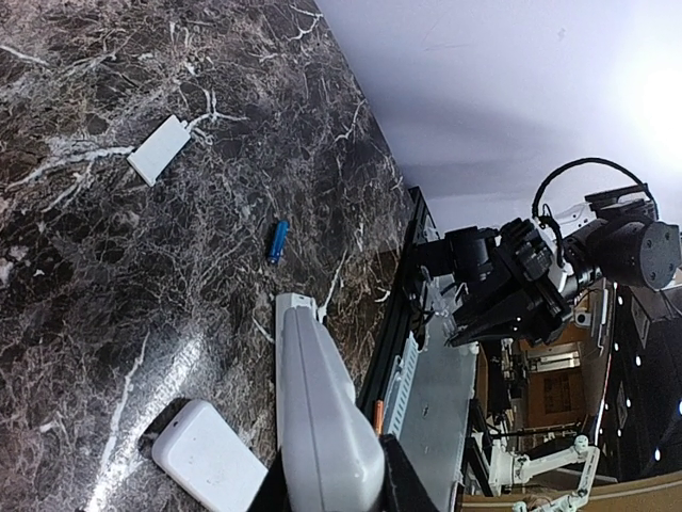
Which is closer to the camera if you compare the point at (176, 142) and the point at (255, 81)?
point at (176, 142)

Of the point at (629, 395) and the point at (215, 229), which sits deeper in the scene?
point at (629, 395)

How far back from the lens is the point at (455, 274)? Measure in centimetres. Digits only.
56.3

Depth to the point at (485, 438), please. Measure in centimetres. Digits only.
89.0

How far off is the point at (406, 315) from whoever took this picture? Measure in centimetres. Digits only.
56.8

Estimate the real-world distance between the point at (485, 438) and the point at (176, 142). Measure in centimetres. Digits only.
103.8

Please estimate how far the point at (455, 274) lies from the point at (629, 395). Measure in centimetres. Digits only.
607.4

